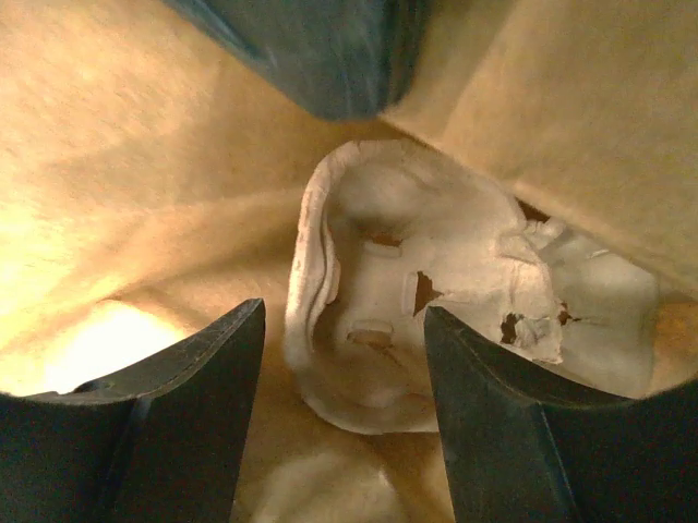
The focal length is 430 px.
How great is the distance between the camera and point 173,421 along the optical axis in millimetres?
74

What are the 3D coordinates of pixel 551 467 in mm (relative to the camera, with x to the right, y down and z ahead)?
(28, 29, 59)

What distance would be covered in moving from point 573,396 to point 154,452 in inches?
2.69

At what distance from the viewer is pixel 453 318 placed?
0.411 feet

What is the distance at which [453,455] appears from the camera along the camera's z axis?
107 mm

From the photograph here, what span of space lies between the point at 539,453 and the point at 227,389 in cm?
7.3

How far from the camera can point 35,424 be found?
4.5cm

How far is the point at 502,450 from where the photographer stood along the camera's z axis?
7.4 cm

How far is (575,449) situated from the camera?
5.3cm

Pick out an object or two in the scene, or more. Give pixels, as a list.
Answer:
- pale pulp cup carrier [393, 283]

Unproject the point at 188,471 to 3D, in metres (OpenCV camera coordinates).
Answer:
(-0.031, 0.040, 0.081)

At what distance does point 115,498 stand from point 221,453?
0.137ft

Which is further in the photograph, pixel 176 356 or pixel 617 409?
pixel 176 356

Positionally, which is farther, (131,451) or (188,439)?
(188,439)

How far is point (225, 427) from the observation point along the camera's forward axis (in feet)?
0.342

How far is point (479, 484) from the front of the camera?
8.7 centimetres

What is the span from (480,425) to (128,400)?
0.212 ft
